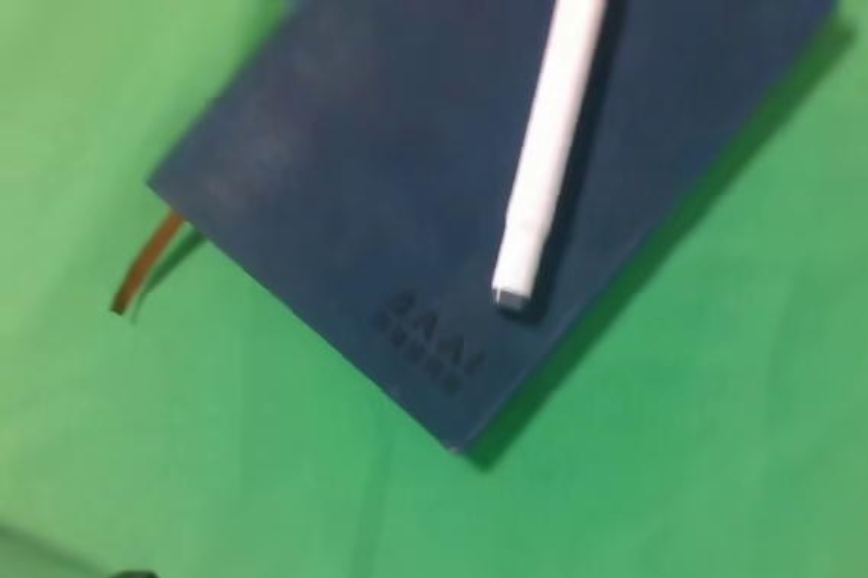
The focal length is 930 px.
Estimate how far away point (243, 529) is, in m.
0.349
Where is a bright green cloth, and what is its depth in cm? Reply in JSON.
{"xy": [665, 563], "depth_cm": 33.8}
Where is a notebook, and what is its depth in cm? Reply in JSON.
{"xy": [347, 168], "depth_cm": 34.4}
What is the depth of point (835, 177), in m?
0.350
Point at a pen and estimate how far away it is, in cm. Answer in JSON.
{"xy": [560, 107], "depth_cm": 32.7}
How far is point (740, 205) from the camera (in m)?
0.352
